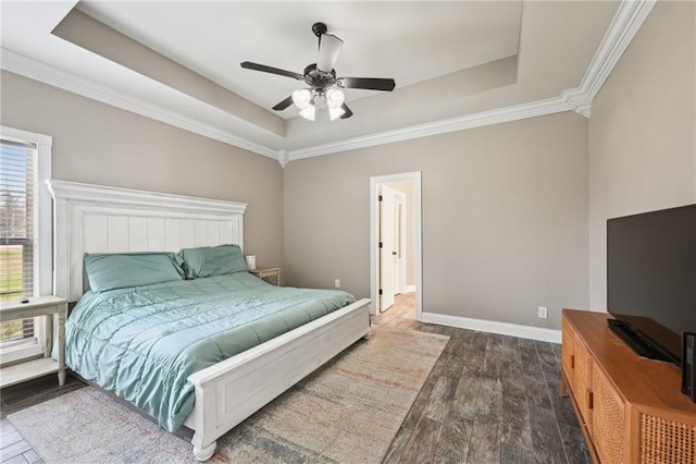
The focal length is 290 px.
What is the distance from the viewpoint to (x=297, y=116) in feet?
14.2

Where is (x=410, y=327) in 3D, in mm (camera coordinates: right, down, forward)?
(816, 1242, 3811)

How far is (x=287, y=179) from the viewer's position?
522 cm

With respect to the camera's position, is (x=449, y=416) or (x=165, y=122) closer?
(x=449, y=416)

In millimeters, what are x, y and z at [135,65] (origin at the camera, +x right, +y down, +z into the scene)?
(-1934, -1509, 2656)

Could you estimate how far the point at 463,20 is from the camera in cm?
240

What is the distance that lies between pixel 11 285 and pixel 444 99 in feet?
14.6

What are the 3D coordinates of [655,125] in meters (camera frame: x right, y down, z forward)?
(1.83, -0.63, 1.74)

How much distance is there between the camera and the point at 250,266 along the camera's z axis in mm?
4238

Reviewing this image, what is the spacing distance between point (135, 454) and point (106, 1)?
3.06 meters

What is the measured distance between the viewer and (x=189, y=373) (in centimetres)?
161

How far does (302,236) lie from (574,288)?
12.4 ft

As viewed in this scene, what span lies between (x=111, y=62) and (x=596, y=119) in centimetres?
448

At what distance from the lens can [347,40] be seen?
2670mm

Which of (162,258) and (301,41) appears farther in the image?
(162,258)

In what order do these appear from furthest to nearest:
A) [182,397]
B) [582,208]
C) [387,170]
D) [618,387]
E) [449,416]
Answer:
[387,170] → [582,208] → [449,416] → [182,397] → [618,387]

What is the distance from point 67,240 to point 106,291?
0.61 m

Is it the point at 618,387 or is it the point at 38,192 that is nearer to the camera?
the point at 618,387

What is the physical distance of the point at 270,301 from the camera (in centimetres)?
276

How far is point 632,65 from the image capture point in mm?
2035

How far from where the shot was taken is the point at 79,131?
9.27 feet

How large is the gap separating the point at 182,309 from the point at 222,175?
7.74ft

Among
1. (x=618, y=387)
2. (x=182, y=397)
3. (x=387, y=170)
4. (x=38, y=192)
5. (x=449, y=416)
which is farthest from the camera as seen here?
(x=387, y=170)
